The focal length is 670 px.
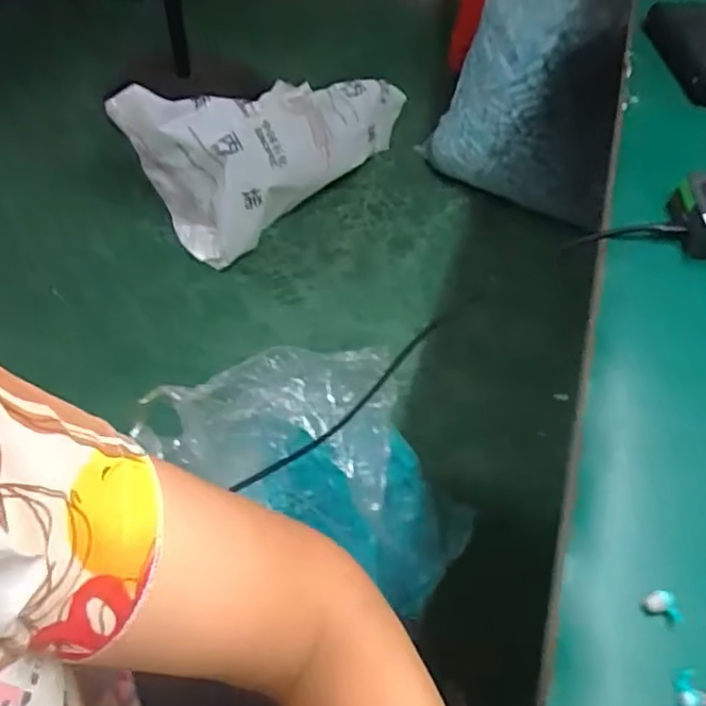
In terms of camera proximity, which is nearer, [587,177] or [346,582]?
[346,582]

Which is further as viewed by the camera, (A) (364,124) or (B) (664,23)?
(A) (364,124)

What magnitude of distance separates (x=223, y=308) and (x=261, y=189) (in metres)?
0.275

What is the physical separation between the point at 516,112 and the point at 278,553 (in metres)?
1.314

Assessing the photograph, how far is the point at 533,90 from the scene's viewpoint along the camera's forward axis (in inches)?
52.27

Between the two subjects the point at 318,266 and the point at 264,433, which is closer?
the point at 264,433

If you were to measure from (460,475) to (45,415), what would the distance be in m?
1.069

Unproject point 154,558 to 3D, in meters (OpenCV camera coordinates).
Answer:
(-0.071, 0.073, 0.237)

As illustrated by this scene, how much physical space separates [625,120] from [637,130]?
0.052 feet

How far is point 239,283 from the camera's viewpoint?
1.488 m

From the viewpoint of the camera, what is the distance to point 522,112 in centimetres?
140.3

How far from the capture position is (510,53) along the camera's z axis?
1295mm

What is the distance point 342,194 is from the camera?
1.593 meters

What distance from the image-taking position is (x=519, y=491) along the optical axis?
3.862ft

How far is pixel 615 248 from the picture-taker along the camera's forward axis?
1.778 feet

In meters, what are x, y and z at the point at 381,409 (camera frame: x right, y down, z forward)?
(0.033, 0.066, 0.769)

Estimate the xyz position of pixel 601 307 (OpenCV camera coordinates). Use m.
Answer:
(0.186, -0.034, 0.500)

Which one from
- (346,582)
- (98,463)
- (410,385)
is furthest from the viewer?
(410,385)

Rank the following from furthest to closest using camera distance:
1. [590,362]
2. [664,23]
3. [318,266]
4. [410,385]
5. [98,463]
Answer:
[318,266]
[410,385]
[664,23]
[590,362]
[98,463]

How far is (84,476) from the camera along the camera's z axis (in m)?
0.222

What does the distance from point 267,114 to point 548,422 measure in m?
0.834

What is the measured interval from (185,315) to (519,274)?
76.7cm

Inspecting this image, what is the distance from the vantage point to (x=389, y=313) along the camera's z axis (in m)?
1.423
